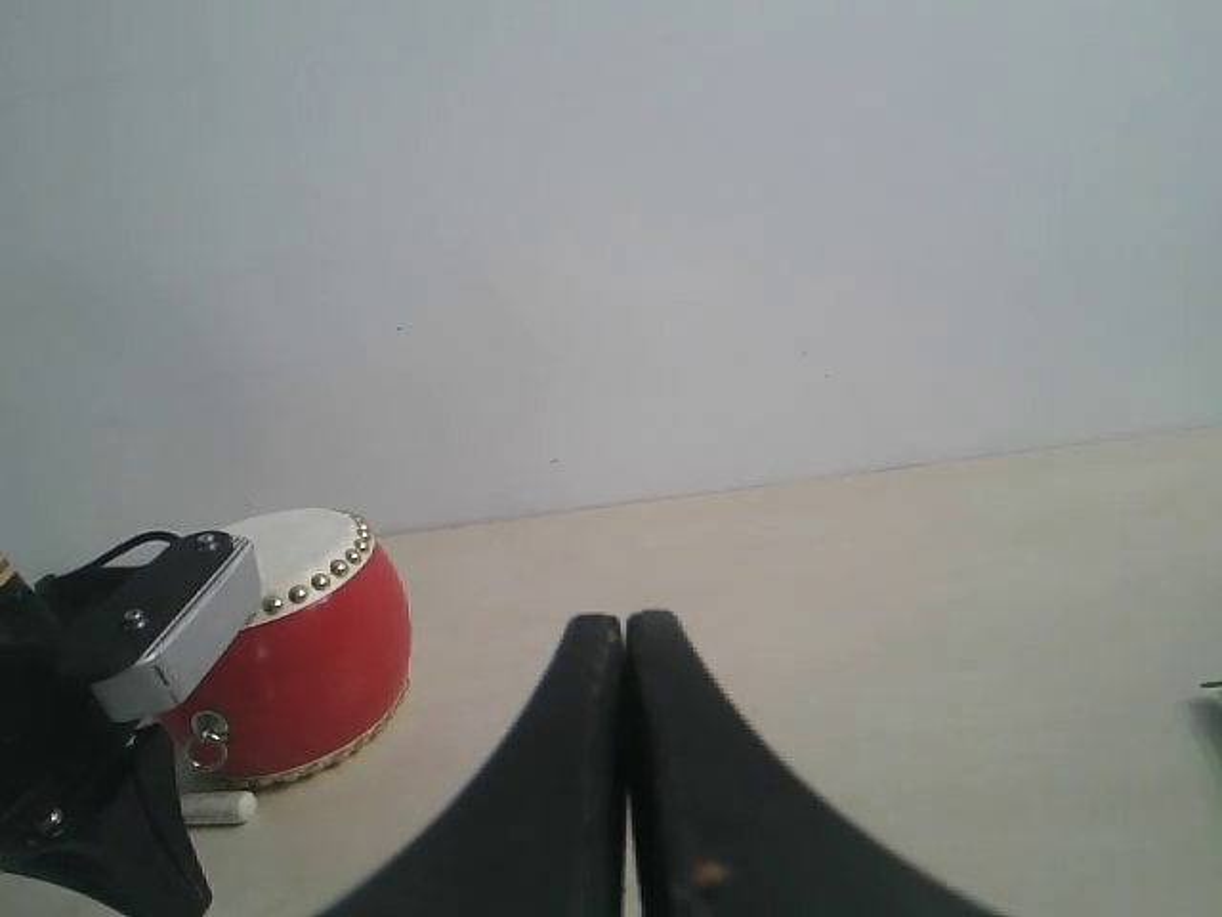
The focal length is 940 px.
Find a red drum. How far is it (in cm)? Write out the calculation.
Pixel: (312, 677)
Opposite edges: (256, 783), (349, 514)
Apparent span = sqrt((349 - 256)**2 + (783 - 514)**2) = 285 px
Real span ~ 14.0 cm
Distance = focal length * real span / apparent span = 940 * 14.0 / 285 = 46.2 cm
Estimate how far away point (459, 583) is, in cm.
64.4
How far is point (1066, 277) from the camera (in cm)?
63.1
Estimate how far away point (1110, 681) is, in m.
0.454
